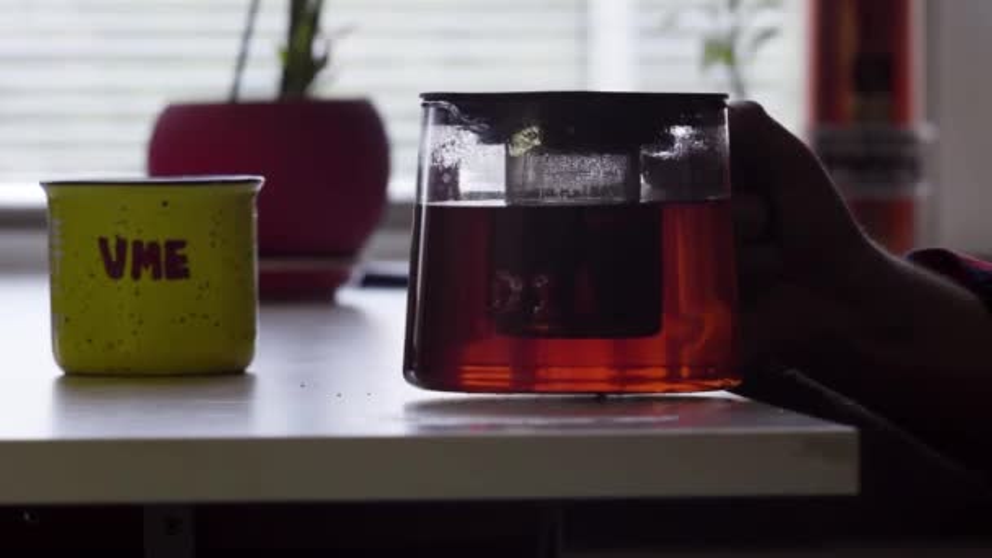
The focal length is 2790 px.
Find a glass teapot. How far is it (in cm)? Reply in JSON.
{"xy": [571, 245], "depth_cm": 103.1}
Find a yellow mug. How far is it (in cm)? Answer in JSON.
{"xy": [154, 274], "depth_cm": 115.2}
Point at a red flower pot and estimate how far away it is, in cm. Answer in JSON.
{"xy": [297, 178], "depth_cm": 176.5}
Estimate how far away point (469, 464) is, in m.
0.931
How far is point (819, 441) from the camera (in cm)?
93.9
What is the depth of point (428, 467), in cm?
93.1
